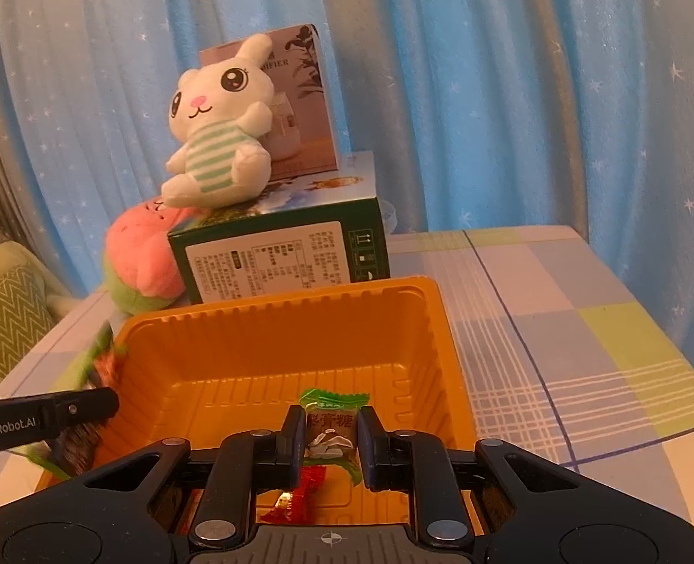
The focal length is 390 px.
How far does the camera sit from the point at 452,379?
0.21 metres

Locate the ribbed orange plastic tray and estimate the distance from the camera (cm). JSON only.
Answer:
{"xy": [279, 326], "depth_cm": 31.0}

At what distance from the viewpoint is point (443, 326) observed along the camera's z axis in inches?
9.79

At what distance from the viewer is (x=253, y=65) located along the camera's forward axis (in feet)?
1.16

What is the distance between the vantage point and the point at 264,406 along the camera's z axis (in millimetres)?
301

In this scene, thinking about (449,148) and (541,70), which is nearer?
(541,70)

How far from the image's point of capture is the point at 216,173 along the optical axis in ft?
1.14

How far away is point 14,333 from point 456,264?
1180 millimetres

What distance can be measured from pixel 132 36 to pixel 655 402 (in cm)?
97.6

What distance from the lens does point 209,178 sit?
0.35m

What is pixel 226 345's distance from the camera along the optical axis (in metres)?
0.32

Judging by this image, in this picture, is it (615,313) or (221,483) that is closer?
(221,483)

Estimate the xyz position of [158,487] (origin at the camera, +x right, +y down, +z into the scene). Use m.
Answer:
(-0.036, 0.039, 0.062)

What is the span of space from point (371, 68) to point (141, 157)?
566mm

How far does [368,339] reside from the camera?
1.010ft

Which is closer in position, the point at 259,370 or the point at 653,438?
the point at 653,438

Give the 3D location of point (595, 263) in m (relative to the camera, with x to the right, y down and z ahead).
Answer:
(0.309, -0.030, 0.423)

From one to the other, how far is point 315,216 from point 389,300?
0.329 ft
